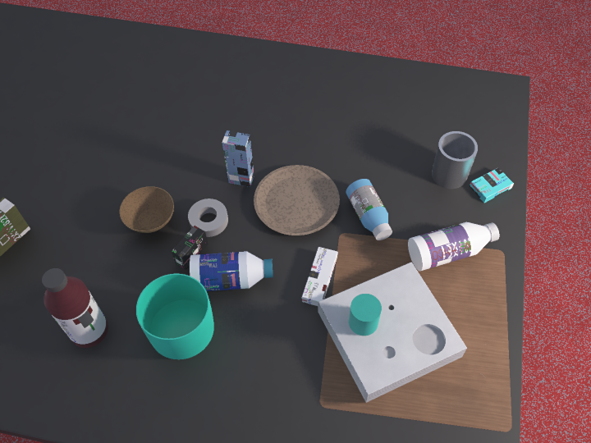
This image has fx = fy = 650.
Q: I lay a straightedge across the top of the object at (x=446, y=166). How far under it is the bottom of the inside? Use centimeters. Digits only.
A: 7
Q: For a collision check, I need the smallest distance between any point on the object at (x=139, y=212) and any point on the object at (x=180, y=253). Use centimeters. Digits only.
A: 5
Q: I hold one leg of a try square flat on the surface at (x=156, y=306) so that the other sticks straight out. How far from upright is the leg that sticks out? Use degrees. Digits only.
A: 86
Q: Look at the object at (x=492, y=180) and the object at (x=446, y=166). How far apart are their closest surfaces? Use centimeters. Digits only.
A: 1
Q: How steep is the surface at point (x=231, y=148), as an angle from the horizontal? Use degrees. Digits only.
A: 89
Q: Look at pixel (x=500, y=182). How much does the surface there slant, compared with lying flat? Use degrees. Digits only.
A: 0
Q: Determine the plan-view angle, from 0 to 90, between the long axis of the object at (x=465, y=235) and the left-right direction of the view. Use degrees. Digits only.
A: 18
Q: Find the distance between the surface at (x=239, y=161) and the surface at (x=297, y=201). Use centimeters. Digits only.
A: 13
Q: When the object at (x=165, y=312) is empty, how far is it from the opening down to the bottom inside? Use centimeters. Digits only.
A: 8
